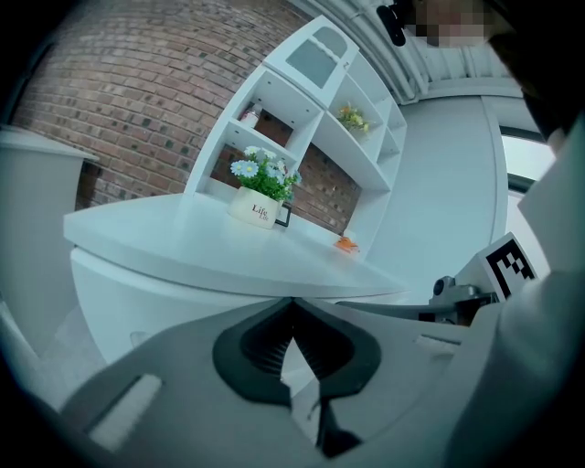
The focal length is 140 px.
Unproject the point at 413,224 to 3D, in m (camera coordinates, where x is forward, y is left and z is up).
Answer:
(0.840, -0.912, 0.048)

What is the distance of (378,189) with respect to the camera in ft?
2.896

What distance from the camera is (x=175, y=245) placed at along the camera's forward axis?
0.085 metres

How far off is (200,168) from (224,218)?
0.211 m

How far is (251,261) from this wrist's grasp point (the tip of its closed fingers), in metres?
0.053

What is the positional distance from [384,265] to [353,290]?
2.890 ft

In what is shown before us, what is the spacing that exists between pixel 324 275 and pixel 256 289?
0.100 m

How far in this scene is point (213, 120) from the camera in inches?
19.88

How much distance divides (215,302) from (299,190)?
0.823 m

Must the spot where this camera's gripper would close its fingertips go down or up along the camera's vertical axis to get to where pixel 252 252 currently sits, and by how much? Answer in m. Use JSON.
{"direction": "up", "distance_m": 0.029}

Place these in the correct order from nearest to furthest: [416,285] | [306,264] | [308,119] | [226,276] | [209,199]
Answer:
1. [226,276]
2. [306,264]
3. [209,199]
4. [308,119]
5. [416,285]

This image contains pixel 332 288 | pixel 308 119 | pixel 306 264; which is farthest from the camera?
pixel 308 119

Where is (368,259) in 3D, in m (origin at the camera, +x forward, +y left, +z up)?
(0.875, -0.532, -0.197)

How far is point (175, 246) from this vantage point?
8.3 centimetres

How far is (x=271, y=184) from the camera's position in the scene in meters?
0.314

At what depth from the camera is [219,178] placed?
61.0 cm

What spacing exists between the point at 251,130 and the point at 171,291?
17.67 inches

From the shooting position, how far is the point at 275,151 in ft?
1.418

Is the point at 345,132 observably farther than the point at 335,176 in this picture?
No

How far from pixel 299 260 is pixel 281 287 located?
77 millimetres

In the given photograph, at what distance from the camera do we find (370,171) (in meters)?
0.723

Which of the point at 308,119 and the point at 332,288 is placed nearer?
the point at 332,288

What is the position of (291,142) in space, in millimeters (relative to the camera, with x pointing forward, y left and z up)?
(573, 4, 410)

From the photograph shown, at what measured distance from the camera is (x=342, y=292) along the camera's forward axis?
0.159 m

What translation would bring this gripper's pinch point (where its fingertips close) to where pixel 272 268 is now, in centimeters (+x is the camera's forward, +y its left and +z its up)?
(2.6, 2.7, 1.5)

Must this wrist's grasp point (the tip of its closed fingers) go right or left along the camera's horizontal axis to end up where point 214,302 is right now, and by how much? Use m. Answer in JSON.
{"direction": "left", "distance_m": 0.062}
